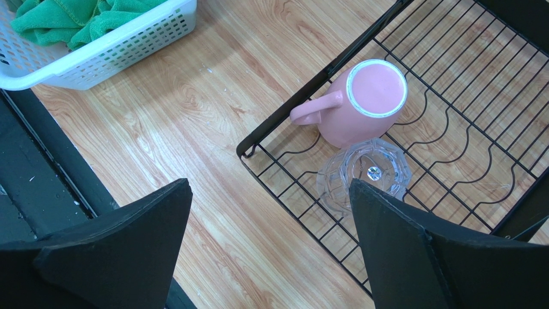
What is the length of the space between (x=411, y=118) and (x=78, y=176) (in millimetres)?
467

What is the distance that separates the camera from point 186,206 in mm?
142

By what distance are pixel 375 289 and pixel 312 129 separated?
28.2 cm

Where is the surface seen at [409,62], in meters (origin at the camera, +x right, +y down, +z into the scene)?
(0.200, -0.132, 0.396)

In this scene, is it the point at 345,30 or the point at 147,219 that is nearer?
the point at 147,219

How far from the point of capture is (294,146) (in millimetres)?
376

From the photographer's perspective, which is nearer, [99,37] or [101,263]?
[101,263]

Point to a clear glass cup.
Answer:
[364,170]

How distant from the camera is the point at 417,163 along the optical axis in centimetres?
36.8

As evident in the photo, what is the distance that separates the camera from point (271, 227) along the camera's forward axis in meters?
0.357

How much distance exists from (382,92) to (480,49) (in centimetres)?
26.4

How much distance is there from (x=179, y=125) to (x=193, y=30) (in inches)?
5.81

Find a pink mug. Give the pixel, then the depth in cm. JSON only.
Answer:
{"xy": [367, 103], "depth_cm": 25.5}

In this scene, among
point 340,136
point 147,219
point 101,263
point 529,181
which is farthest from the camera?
point 529,181

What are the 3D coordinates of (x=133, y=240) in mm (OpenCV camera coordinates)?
(-44, 28, 88)

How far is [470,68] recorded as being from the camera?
0.395 meters

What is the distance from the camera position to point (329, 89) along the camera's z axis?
0.297 metres

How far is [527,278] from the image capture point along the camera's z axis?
49mm

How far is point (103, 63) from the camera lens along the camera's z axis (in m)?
0.342
